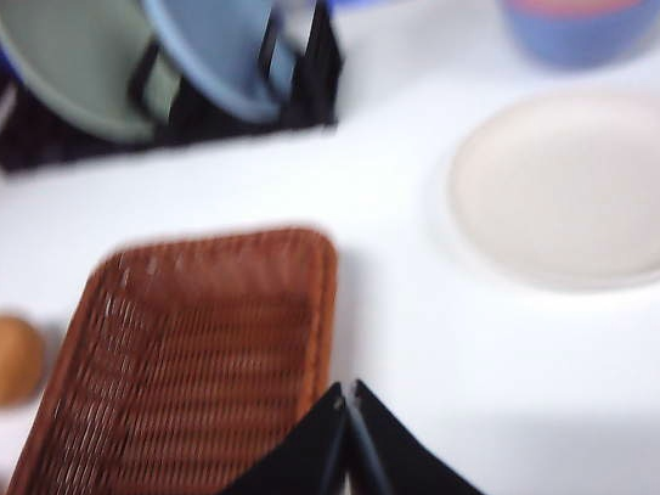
the reddish-brown basket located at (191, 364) left or right of hand: left
fingertip distance (the white plate located at (580, 189)) (cm): 36.0
depth of the reddish-brown basket (cm): 42.6
